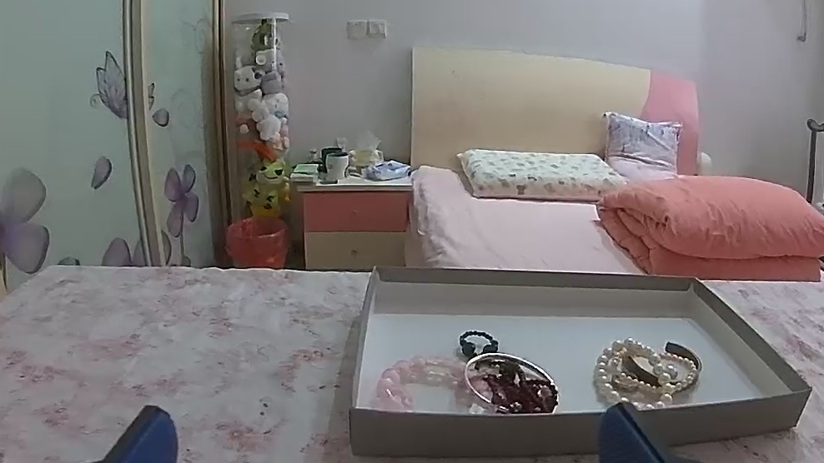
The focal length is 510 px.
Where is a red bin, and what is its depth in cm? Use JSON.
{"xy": [256, 241], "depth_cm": 202.2}
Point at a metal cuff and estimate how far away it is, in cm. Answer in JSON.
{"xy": [684, 355], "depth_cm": 37.2}
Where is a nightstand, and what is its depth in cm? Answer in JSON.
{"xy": [354, 222], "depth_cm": 212.2}
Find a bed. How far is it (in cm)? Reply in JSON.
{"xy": [559, 226], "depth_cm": 165.8}
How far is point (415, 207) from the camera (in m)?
1.960
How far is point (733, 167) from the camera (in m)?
2.387
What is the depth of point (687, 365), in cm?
36.4
